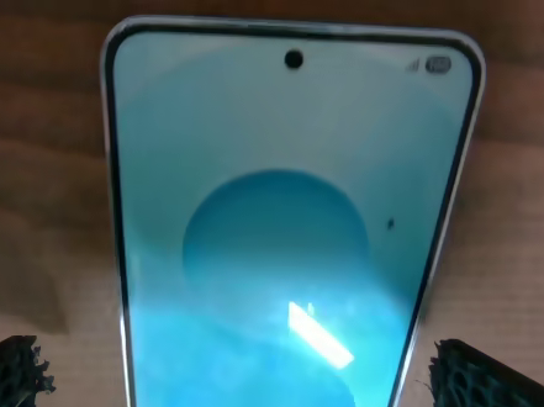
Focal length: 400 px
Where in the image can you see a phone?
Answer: x=290, y=247
